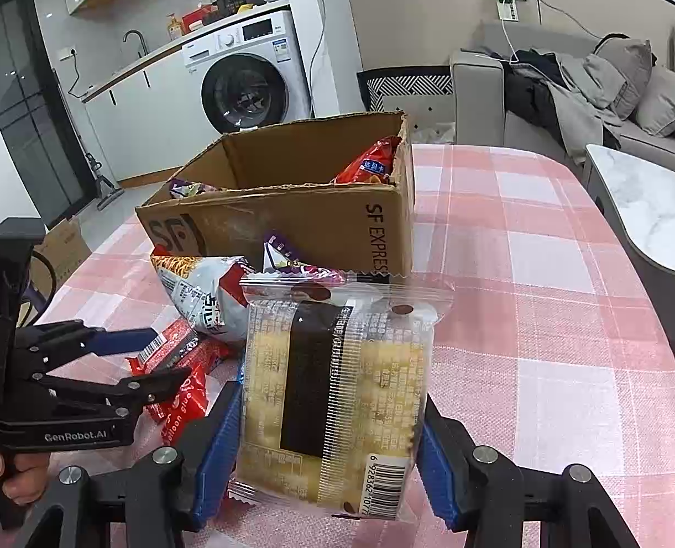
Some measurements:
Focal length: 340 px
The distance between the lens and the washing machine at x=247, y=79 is 1945 millimetres.
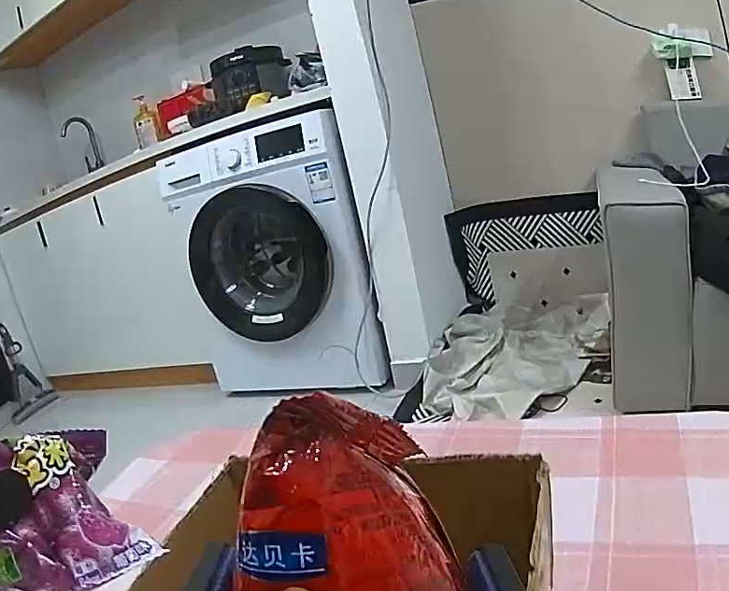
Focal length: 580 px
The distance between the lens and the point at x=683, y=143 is 2030 millimetres.
